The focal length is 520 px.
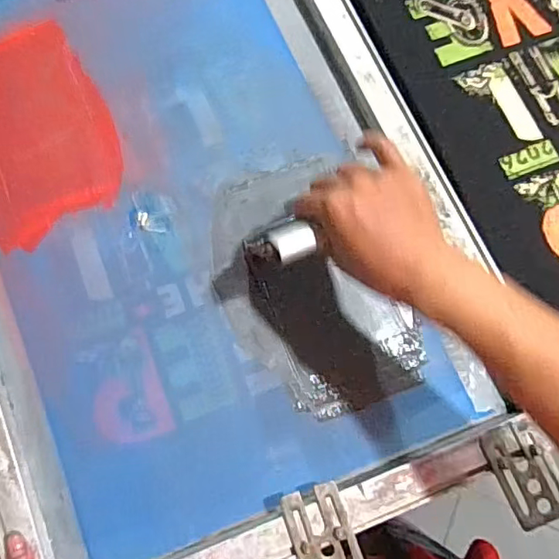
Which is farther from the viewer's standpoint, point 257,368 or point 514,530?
point 514,530

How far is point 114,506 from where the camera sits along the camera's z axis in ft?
1.536

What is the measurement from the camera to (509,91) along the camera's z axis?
0.599 metres

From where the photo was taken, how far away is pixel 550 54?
24.34 inches

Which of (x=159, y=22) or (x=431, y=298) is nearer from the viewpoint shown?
(x=431, y=298)

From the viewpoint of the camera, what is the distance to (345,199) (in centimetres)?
38.2

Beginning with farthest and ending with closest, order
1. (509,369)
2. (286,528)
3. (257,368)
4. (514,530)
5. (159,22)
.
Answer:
1. (514,530)
2. (159,22)
3. (257,368)
4. (286,528)
5. (509,369)

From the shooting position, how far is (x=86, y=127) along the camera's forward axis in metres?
0.539

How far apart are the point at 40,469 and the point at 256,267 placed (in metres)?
0.283

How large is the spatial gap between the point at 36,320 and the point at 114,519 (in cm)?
20.0

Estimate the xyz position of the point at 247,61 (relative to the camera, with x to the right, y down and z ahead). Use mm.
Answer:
(-40, -248, 579)

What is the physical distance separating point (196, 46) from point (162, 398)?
389mm

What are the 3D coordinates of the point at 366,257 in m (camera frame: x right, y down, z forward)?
(0.058, -0.017, 0.379)

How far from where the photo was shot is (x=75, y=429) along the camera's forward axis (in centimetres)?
47.8

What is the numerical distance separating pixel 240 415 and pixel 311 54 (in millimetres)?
398

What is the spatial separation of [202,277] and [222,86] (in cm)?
21.8

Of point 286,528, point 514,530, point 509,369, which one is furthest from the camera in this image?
point 514,530

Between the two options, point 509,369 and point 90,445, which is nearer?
point 509,369

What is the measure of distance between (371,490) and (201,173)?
1.124 ft

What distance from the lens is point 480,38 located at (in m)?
0.612

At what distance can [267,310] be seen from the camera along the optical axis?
523 millimetres

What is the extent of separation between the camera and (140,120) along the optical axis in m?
0.542

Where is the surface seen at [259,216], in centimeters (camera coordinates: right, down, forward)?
(-2.4, -6.7, 53.7)
